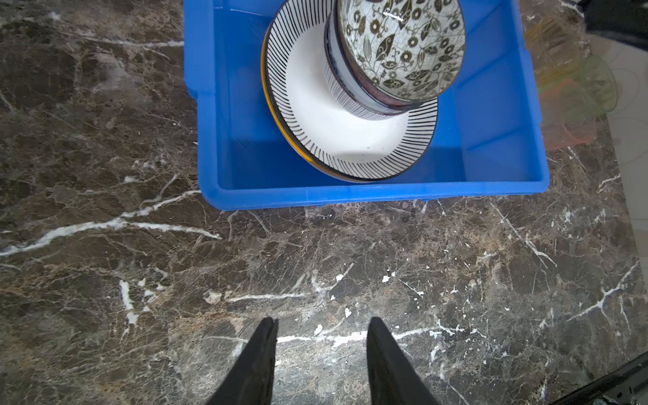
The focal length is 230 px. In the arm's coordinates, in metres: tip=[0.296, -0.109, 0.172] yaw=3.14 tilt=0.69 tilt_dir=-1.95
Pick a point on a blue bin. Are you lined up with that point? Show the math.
Blue bin: pixel (350, 194)
Where the gripper would land if lowered vertically: (274, 278)
Error right in the image: about 0.047 m
Error up in the image: about 0.071 m
Image right, in the arm's axes = (cos(yaw), sin(yaw)) = (cos(3.14), sin(3.14)) = (-1.000, 0.002)
Image up, in the arm's axes = (-sin(yaw), cos(yaw)) = (-0.002, -1.000)
Move = error right * image right + error up * image up = 0.047 * (-1.000, 0.002) + 0.071 * (-0.002, -1.000) = (-0.047, -0.071) m
Target = tip + move = (0.296, -0.109) + (-0.047, -0.071) = (0.249, -0.180) m
Distance to move = sqrt((-0.047)^2 + (-0.071)^2) = 0.085 m
Lined up (within 0.02 m)? 0.085 >= 0.02, so no
